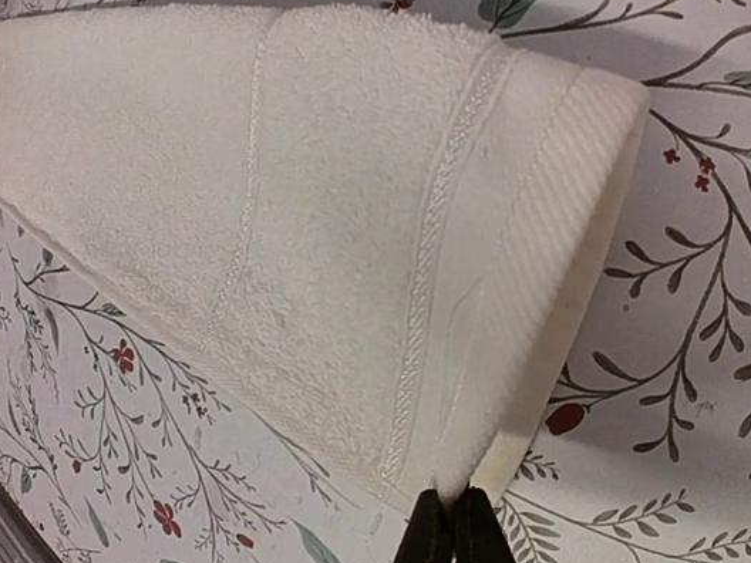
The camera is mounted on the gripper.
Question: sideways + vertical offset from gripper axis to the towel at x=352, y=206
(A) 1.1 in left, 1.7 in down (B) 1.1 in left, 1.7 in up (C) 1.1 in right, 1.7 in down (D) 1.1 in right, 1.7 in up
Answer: (B)

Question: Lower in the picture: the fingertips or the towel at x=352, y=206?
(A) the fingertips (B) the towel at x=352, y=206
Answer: (A)

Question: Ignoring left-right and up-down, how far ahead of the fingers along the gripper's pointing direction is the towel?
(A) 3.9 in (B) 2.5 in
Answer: (B)

